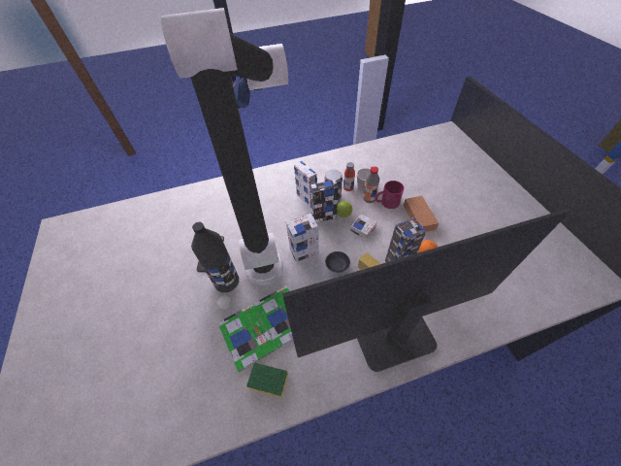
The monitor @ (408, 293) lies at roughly 70.0 cm from the camera.
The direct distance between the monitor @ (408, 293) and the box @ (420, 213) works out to 56.8 cm.
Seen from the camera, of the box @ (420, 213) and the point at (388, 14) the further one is the point at (388, 14).
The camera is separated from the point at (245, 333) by 95.4 cm.
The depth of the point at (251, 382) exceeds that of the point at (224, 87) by 23.4 cm.
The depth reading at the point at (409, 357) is 89.7 cm.
